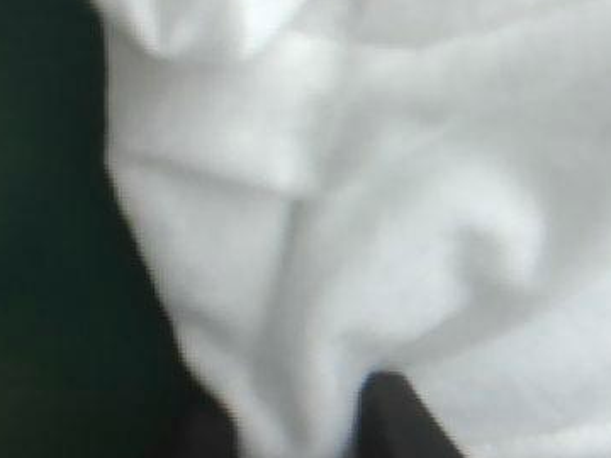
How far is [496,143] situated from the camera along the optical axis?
117mm

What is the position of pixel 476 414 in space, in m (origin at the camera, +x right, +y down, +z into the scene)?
(0.025, 0.028, 0.126)

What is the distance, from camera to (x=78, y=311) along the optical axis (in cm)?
11.6

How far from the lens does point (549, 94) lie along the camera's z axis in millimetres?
114

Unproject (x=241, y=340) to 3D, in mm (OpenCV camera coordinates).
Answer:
(-9, 15, 117)

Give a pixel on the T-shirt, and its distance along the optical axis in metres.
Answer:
(528, 187), 0.119 metres

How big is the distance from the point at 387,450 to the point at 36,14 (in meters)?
0.067

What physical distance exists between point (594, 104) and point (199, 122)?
0.054 meters

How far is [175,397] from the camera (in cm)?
12.1

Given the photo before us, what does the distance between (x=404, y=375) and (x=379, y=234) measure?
0.065ft

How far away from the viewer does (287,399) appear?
114mm

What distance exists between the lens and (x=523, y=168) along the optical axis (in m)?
0.118

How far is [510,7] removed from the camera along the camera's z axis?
11.3 centimetres

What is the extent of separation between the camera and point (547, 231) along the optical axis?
120mm

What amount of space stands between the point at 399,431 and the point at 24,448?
0.057m
